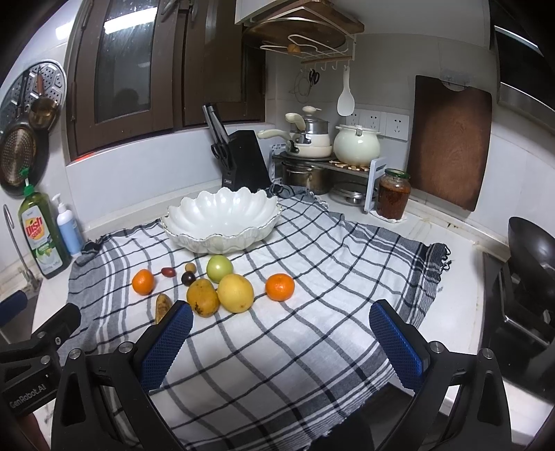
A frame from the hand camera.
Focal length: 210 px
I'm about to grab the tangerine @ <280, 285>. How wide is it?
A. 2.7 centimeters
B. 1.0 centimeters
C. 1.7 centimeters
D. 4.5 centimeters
D
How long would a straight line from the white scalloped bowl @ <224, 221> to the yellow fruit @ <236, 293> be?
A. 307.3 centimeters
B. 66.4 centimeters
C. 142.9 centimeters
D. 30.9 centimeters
D
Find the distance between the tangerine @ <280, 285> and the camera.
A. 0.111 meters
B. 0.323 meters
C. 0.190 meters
B
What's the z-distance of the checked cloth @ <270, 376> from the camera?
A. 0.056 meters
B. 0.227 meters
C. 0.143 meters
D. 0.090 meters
B
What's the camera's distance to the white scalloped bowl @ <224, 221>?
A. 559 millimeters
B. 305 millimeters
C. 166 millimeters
A
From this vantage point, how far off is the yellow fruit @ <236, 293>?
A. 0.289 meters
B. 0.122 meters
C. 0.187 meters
A
